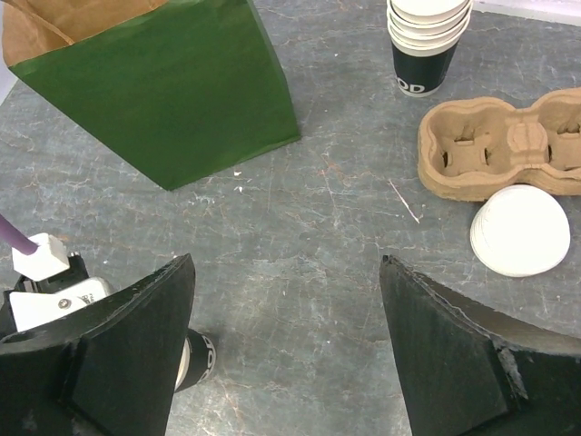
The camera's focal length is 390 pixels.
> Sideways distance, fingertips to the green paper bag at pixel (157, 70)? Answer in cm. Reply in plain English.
The sideways correction needed to align the end effector with the green paper bag is 12.3 cm to the left.
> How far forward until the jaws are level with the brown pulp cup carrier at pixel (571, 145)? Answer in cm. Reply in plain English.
The forward offset of the brown pulp cup carrier from the gripper's fingertips along the gripper's pointing direction is 25.4 cm.
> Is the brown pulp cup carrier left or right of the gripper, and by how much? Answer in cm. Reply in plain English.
The side-to-side move that centers the gripper on the brown pulp cup carrier is 31.3 cm to the right.
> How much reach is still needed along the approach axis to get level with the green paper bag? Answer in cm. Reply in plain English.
The forward offset of the green paper bag from the gripper's fingertips along the gripper's pointing direction is 25.8 cm.
